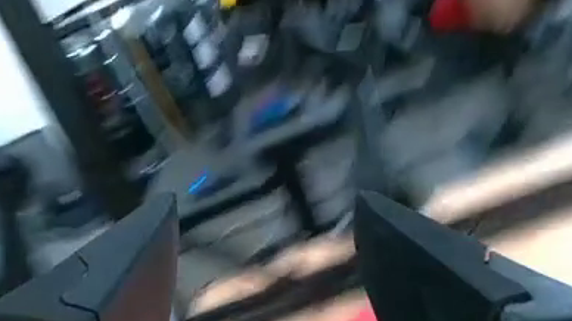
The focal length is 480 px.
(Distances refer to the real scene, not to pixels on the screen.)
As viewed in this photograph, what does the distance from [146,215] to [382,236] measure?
0.146 ft

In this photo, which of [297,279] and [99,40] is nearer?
[297,279]

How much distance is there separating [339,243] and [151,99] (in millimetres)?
2976

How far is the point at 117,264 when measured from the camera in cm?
6.9

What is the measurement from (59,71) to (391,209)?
604 millimetres

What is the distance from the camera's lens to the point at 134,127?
3.608m

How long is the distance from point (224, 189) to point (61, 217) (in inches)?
93.94

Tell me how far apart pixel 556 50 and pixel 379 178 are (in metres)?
3.483

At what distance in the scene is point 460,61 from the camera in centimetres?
359.9

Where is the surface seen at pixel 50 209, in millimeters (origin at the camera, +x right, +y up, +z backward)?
(-1602, -340, -3110)

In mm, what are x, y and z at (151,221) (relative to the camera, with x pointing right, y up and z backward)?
(-25, -11, -86)

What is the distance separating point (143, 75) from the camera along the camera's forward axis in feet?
11.474

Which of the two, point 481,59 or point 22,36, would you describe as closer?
point 22,36

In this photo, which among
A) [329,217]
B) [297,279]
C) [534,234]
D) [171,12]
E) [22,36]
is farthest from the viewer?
[171,12]

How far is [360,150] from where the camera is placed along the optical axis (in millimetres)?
708

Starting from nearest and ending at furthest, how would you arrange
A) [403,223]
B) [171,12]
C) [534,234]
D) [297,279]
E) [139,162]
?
[403,223], [534,234], [297,279], [171,12], [139,162]

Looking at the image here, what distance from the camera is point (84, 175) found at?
0.628 m

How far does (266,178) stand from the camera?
1.145 meters

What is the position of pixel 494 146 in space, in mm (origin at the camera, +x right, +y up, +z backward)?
(1170, 86, -2871)

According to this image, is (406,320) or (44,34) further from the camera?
(44,34)

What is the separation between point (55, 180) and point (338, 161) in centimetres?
262.1

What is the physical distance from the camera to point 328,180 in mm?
1185

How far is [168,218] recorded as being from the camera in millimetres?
90
